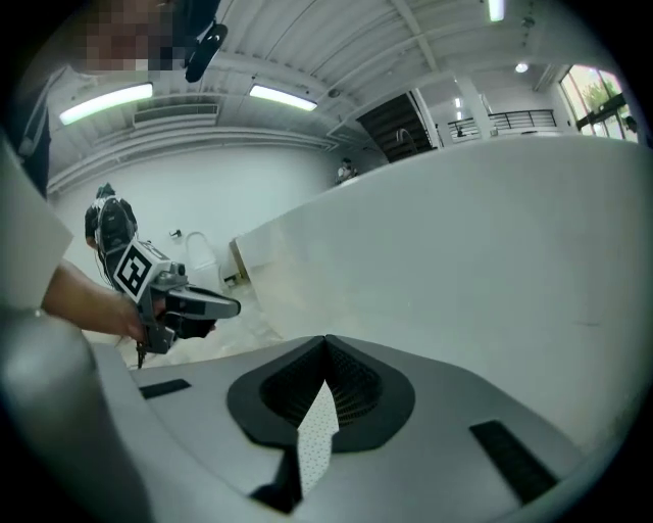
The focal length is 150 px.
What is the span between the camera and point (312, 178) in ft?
12.871

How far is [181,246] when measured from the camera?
2039mm

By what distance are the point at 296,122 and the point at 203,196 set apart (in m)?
2.616

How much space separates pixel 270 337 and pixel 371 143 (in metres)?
5.922

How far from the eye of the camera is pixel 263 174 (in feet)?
9.914

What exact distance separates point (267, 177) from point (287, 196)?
624mm

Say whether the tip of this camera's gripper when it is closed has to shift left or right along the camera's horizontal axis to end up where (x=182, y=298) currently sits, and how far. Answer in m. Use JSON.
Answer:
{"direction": "left", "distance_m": 0.189}

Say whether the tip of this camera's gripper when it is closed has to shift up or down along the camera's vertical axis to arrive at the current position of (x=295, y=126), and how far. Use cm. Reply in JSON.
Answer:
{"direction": "up", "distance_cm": 322.6}

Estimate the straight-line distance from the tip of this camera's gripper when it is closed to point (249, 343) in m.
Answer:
0.937

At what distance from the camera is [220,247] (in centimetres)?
250.7

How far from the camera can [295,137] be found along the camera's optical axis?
9.834 feet

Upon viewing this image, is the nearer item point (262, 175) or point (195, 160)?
point (195, 160)

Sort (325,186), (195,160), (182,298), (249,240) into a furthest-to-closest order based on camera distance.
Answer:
(325,186), (195,160), (249,240), (182,298)

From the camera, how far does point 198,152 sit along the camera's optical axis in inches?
81.97

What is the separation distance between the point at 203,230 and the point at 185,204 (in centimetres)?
56.8

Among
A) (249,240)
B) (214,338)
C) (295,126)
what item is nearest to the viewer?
(249,240)

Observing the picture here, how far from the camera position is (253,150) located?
281.4 centimetres

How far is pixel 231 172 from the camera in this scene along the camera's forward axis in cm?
255.9

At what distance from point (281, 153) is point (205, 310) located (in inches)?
162.93

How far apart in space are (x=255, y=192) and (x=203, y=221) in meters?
1.194

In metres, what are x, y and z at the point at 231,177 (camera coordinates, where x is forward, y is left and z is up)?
(2.572, 1.798, 1.610)

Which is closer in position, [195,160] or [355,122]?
[195,160]

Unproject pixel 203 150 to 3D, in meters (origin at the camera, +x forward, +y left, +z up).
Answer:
(2.138, 2.269, 2.068)

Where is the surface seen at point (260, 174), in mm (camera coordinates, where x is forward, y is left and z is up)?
(2981, 1344, 1845)

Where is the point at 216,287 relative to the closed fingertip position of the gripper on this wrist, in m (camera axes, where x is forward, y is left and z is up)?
(1.680, 1.384, -0.322)

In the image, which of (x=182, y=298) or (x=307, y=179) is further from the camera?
(x=307, y=179)

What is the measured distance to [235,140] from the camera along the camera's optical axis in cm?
238.5
